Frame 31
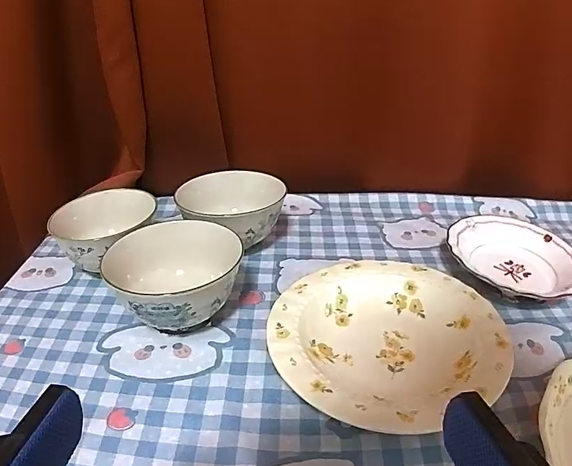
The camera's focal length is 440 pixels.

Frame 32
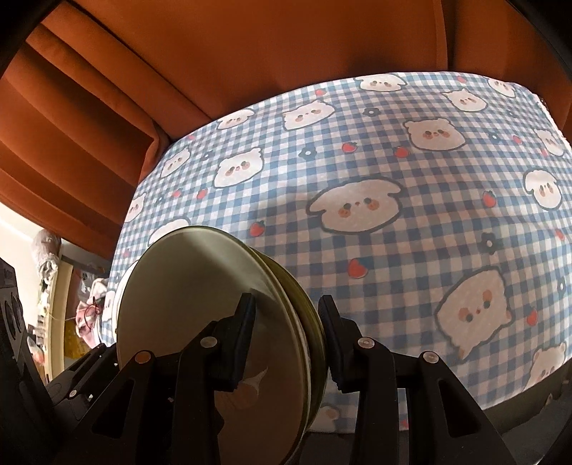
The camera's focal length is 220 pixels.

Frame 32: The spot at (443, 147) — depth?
238 millimeters
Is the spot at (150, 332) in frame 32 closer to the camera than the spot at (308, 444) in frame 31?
Yes
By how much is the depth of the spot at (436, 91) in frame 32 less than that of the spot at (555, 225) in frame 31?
304 millimeters
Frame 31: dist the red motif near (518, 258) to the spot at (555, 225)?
167 millimeters
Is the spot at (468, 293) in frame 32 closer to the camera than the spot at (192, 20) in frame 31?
Yes
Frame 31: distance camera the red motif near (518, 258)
485 millimeters
